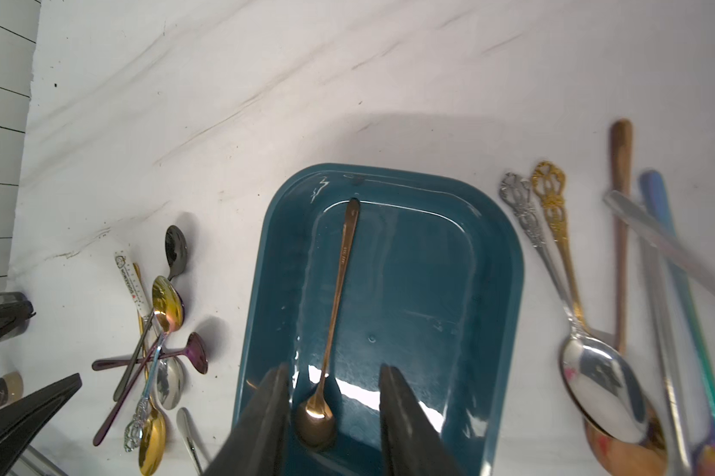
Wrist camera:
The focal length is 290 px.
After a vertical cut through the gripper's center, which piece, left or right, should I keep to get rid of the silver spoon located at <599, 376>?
left
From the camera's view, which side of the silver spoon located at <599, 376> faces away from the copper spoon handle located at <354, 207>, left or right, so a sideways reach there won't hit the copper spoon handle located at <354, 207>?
right
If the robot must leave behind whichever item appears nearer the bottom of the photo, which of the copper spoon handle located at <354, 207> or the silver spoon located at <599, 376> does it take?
the copper spoon handle
